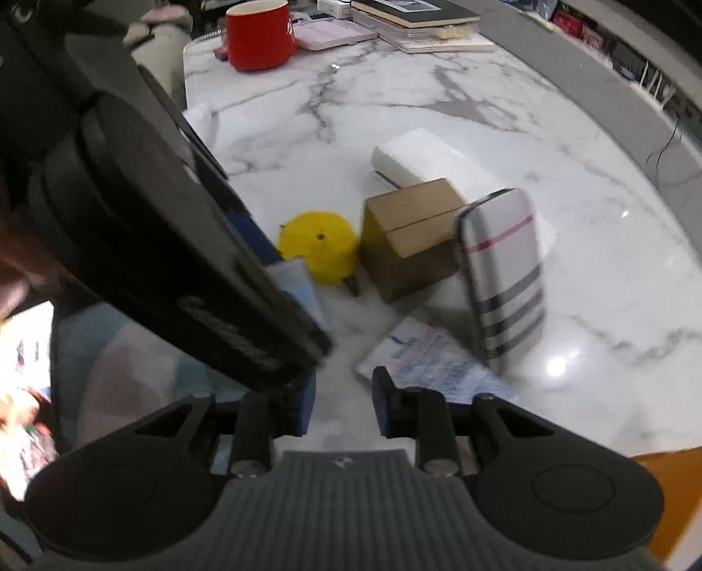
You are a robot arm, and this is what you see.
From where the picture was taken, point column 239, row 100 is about 31.8 cm away.
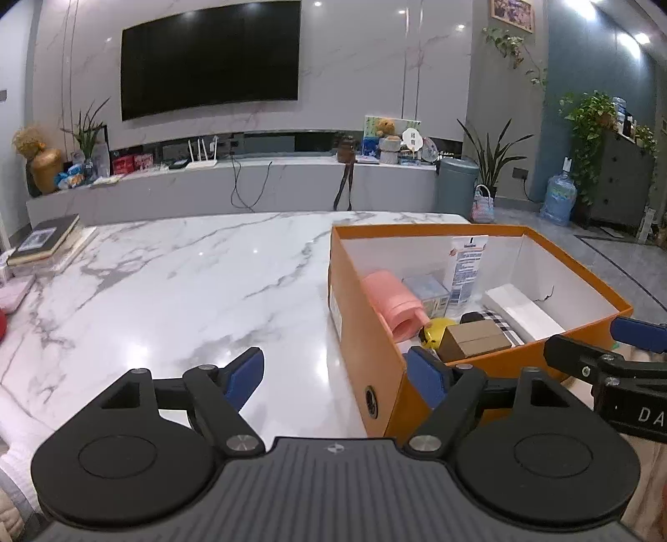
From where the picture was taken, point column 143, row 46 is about 127.3 cm away.
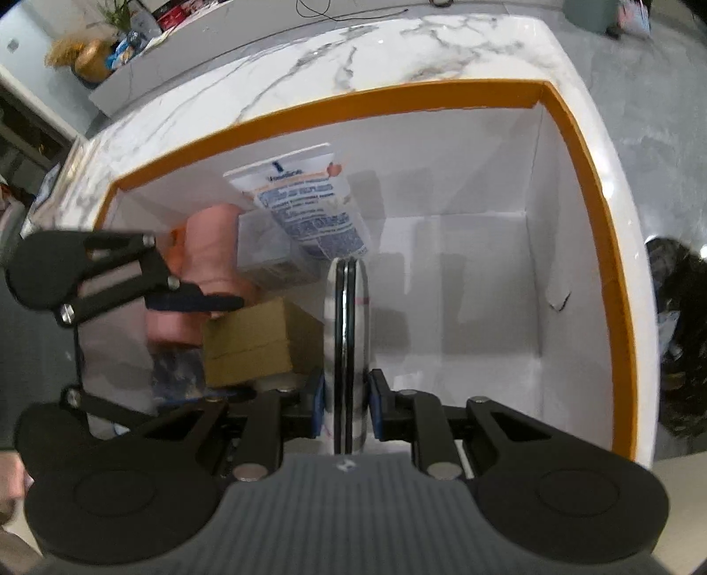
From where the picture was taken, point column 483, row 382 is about 18.3 cm away.
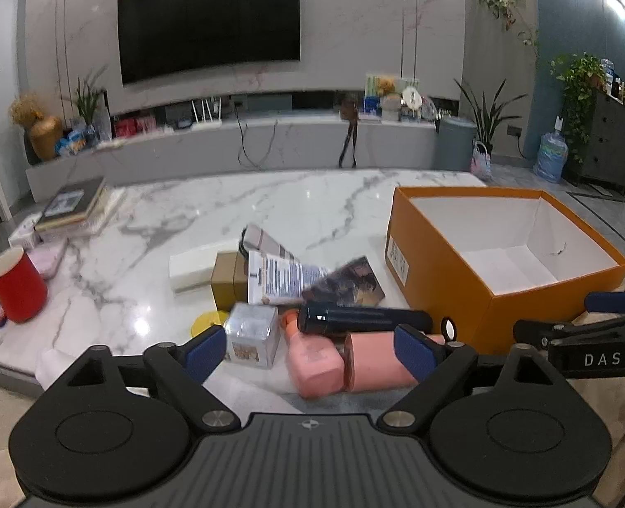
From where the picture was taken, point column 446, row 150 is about 171.3 cm away.
